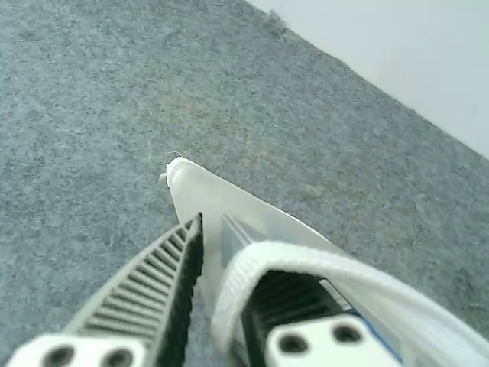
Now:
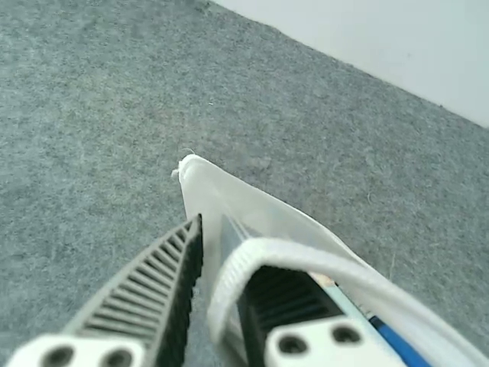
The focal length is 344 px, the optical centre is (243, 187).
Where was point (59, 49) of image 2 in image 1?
[144, 51]
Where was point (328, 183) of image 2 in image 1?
[376, 222]
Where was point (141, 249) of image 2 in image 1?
hidden
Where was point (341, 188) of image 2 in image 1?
[389, 230]
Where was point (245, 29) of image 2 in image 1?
[316, 59]
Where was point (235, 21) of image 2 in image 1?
[307, 50]
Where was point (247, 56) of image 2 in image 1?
[314, 85]
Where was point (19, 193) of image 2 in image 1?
[89, 179]
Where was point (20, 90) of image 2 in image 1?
[104, 84]
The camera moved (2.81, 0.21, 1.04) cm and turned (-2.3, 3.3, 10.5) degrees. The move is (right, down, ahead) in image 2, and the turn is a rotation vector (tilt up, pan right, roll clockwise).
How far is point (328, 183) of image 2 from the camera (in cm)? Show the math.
Match in image 1: (376, 222)
Lens distortion: small
Without the rotation = (376, 222) rotated by (2.3, -3.3, -10.5) degrees = (356, 185)
Parallax in x = 356 − 328 = 28 px
Pixels from centre = 356 − 243 = 113 px
Depth = (focal length × move right − pixels from centre × move ahead) / parallax = (344 × 2.81 − 113 × 1.04) / 28 = (966.64 − 117.52) / 28 = 849.12 / 28 = 30.3 cm
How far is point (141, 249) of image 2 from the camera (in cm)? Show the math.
Match in image 1: hidden, so can't triangulate
Depth ≈ 25.1 cm
